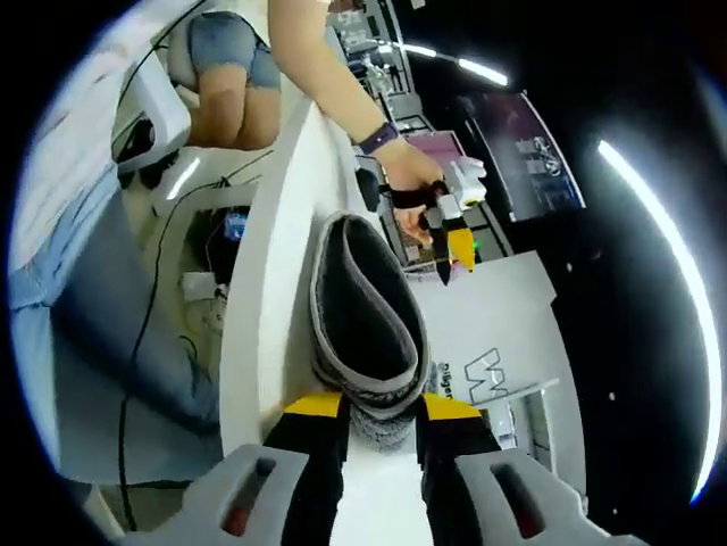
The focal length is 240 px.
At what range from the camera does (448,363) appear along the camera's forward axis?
262.5cm

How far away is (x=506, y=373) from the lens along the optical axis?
239.9 centimetres

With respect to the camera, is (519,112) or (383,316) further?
(519,112)

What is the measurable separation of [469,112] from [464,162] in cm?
66.1

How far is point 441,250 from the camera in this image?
1.241 ft

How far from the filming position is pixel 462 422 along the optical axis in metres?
0.081

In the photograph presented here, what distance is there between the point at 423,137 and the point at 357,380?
961 millimetres

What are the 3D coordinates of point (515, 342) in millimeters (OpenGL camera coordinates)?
(1628, -693, -2486)

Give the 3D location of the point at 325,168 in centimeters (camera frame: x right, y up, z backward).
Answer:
(-5.6, 12.2, -22.9)

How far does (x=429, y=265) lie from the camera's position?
2.870m

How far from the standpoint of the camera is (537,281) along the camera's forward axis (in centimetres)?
258.4

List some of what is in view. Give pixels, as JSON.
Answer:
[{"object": "chair", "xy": [148, 114]}]

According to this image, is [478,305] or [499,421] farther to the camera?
[478,305]

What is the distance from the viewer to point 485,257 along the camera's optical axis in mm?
3600

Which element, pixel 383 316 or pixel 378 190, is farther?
pixel 378 190

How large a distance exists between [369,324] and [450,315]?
2784mm

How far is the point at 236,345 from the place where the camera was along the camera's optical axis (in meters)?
0.090

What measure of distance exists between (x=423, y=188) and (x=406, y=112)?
5819 millimetres
